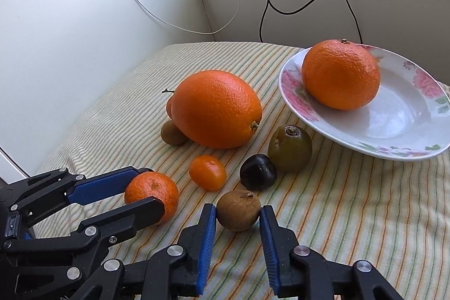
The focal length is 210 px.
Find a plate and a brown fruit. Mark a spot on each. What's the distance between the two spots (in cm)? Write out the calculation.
Plate: at (408, 121), depth ≈ 14.3 cm
Brown fruit: at (238, 207), depth ≈ 11.5 cm
Difference in the image plane ≈ 17.1 cm
Depth difference = 14.3 - 11.5 = 2.8 cm
Distance = sqrt(difference in the image plane^2 + depth difference^2) = sqrt(17.1^2 + 2.8^2) = 17.3 cm
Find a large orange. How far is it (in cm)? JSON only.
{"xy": [340, 72], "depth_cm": 13.7}
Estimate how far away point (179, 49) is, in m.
0.385
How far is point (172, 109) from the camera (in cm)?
16.6
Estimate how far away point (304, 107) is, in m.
0.157
